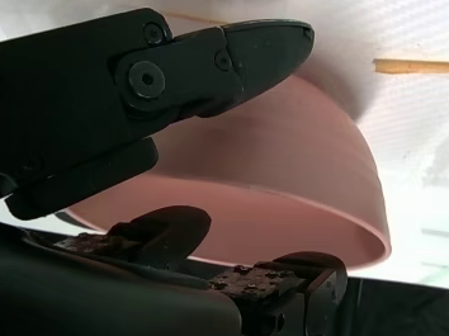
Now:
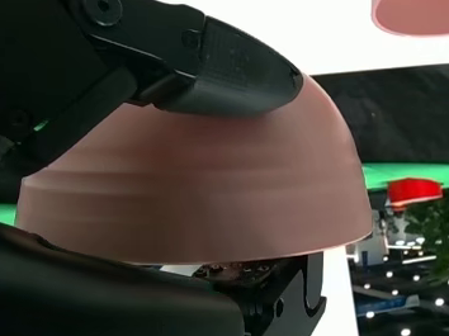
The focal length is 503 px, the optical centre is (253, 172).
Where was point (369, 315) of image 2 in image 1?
out of view
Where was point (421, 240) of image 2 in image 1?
out of view
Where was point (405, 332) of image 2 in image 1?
out of view
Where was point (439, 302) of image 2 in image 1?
out of view
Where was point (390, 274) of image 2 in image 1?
out of view
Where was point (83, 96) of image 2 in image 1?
on the gripper
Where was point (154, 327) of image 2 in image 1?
on the gripper
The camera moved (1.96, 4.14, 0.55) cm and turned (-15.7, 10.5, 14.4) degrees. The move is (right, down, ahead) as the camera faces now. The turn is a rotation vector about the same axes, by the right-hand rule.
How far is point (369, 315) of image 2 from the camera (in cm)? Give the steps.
In image 1: out of view, so can't triangulate
Estimated depth: about 570.5 cm
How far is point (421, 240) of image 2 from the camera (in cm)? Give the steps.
In image 1: out of view, so can't triangulate
Estimated depth: about 403.5 cm
